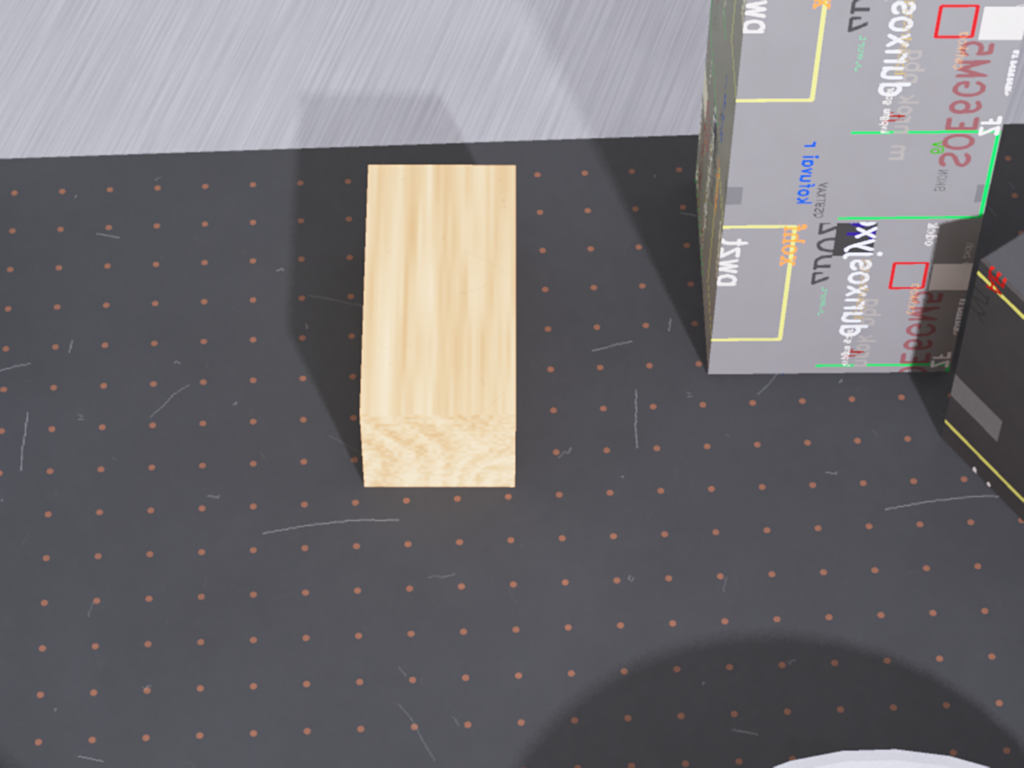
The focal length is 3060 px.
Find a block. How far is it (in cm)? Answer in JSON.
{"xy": [439, 326], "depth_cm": 85.6}
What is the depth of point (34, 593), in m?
0.849
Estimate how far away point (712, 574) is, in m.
0.854
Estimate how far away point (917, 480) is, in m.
0.872
